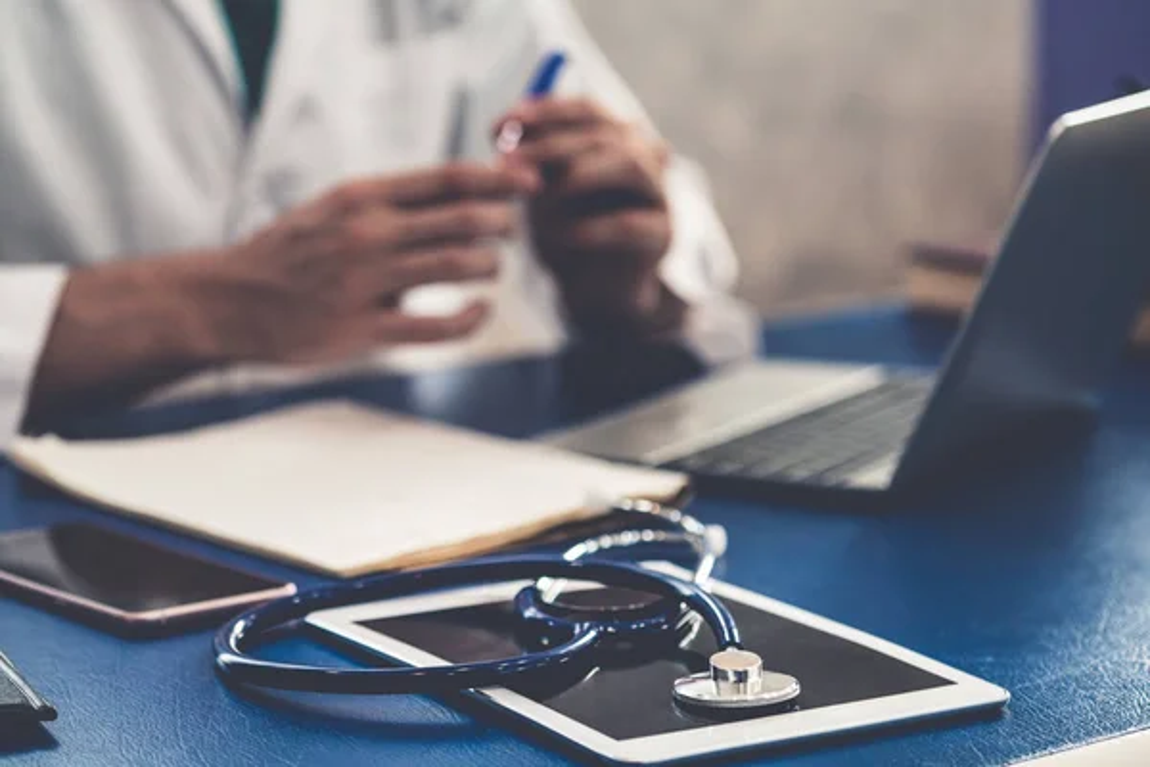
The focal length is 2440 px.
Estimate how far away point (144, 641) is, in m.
0.99
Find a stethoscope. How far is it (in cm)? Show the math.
Position in the image: (537, 622)
Edge pixels: (215, 639), (727, 616)
Size in the image = √((727 - 215)² + (639 - 616)²) = 513 px
Real size ≈ 19.5 cm
Distance from the camera = focal length · real size / size in the image = 2440 · 19.5 / 513 = 92.7 cm
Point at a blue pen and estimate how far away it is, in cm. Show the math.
Position in the image: (533, 92)
Edge pixels: (501, 152), (560, 52)
Size in the image = √((560 - 501)² + (152 - 52)²) = 116 px
Real size ≈ 8.0 cm
Distance from the camera = focal length · real size / size in the image = 2440 · 8.0 / 116 = 168.3 cm
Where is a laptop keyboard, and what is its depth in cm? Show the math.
Position in the image: (821, 440)
Edge pixels: (669, 466), (924, 405)
Size in the image = √((924 - 669)² + (466 - 405)²) = 262 px
Real size ≈ 14.1 cm
Distance from the camera = focal length · real size / size in the image = 2440 · 14.1 / 262 = 131.3 cm
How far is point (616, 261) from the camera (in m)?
1.75
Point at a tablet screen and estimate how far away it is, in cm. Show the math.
Position in the image: (652, 677)
Edge pixels: (365, 626), (951, 683)
Size in the image = √((951 - 365)² + (683 - 626)²) = 589 px
Real size ≈ 21.8 cm
Distance from the camera = focal length · real size / size in the image = 2440 · 21.8 / 589 = 90.3 cm
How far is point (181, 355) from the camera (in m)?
1.58
